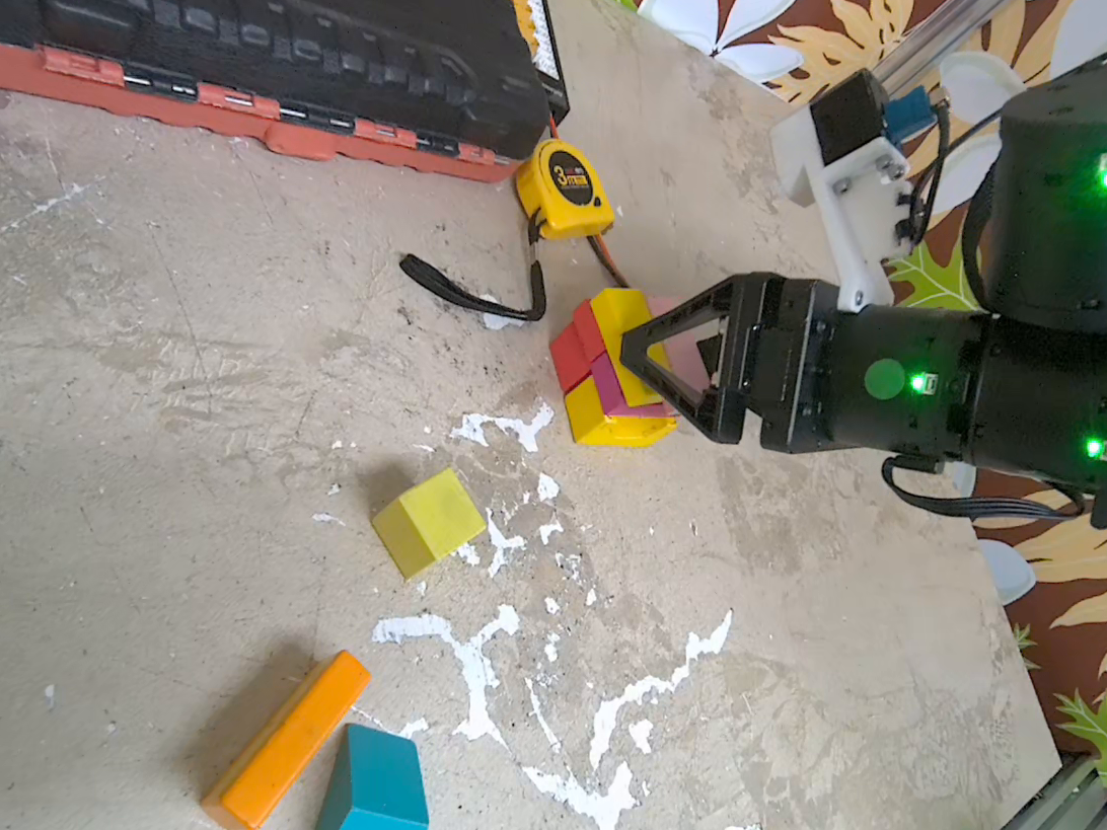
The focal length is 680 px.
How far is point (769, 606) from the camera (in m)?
0.45
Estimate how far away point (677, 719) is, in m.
0.37
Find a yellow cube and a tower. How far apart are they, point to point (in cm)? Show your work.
Yellow cube: at (430, 523), depth ≈ 27.9 cm
Tower: at (597, 378), depth ≈ 36.9 cm
Gap in the image plane ≈ 10.0 cm
Depth gap = 36.9 - 27.9 = 9.0 cm
Distance = sqrt(gap in the image plane^2 + depth gap^2) = sqrt(10.0^2 + 9.0^2) = 13.5 cm
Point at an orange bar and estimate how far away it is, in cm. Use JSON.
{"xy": [288, 741], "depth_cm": 22.2}
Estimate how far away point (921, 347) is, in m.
0.27
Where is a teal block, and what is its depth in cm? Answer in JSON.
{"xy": [366, 819], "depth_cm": 23.0}
